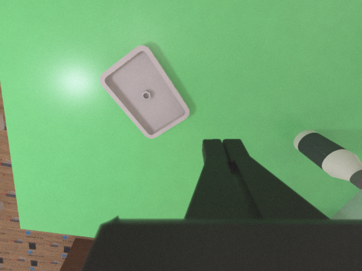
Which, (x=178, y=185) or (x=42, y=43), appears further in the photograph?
(x=178, y=185)

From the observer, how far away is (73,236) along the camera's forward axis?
1.879 metres

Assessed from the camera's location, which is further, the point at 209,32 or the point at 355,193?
the point at 355,193

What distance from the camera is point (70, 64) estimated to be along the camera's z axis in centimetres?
29.2

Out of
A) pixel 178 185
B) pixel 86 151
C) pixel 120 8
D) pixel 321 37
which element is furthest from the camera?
pixel 178 185

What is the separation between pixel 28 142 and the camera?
0.353m

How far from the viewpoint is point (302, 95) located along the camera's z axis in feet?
1.128

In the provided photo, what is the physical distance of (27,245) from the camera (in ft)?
6.232

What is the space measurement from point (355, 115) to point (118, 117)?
19.89 inches

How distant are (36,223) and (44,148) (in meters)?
0.255

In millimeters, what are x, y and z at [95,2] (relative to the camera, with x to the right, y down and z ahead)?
(-128, -199, 256)

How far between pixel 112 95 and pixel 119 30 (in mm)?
105

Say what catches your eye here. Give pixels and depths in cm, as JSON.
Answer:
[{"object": "bottle", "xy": [330, 156], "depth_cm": 30.8}, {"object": "nut", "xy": [146, 97], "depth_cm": 31.9}, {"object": "tray", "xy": [141, 79], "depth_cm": 30.7}]

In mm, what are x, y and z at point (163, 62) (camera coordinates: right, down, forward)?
(-30, -128, 300)

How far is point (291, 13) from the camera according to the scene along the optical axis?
27.8 centimetres

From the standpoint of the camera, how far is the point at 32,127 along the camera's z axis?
339 mm

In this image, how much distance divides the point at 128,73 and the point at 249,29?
218 millimetres

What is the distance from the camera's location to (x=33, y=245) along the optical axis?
191.1 cm
